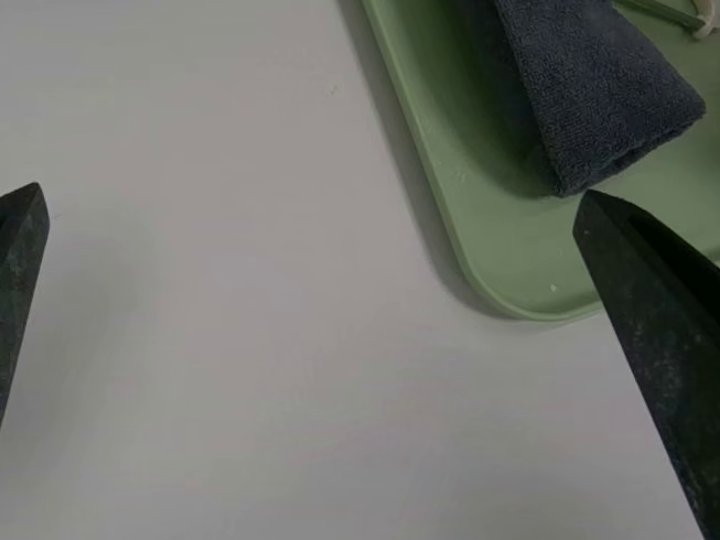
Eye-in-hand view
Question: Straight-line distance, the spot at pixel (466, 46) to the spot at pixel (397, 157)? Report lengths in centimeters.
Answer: 6.2cm

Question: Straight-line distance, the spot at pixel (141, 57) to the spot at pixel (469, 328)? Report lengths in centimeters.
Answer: 17.1cm

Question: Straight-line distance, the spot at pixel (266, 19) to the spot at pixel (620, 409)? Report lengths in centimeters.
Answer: 21.5cm

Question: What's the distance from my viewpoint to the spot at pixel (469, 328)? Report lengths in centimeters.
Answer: 29.1cm

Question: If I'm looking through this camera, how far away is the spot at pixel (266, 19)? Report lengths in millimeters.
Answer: 296mm

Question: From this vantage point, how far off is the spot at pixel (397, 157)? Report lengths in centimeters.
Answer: 29.9cm

